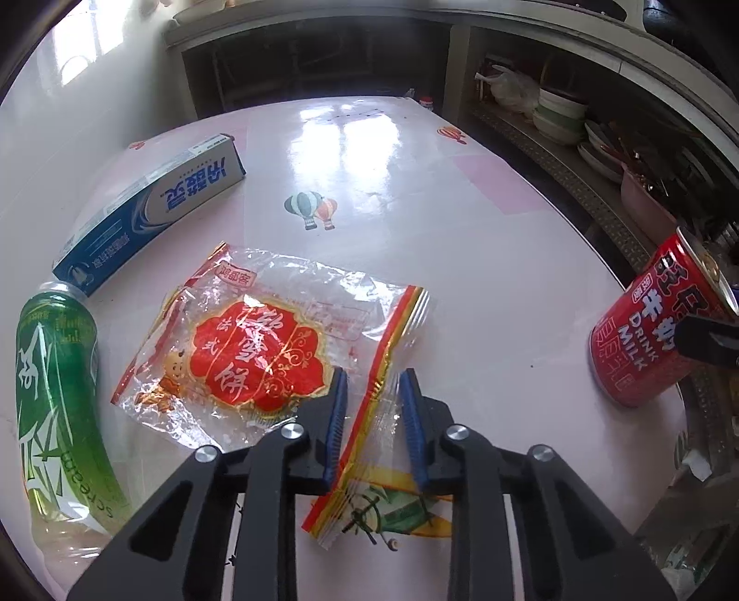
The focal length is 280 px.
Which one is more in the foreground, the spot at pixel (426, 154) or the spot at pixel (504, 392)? The spot at pixel (504, 392).
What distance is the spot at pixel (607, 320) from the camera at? 4.4 in.
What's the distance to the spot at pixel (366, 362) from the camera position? 4.7 in.
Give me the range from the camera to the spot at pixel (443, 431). 3.1 in.
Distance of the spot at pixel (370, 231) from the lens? 6.8 in.
